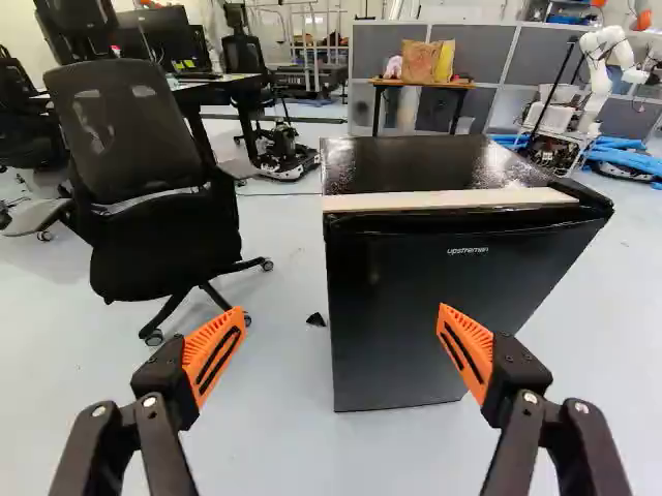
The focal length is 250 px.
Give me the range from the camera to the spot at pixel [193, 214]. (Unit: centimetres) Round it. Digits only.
90
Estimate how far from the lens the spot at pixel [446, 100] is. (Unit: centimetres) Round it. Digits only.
266
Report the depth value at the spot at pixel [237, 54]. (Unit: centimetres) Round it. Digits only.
199
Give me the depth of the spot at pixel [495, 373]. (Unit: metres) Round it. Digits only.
0.11
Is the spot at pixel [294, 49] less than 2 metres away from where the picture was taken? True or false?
false
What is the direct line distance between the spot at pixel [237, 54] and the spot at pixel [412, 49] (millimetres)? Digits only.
1518
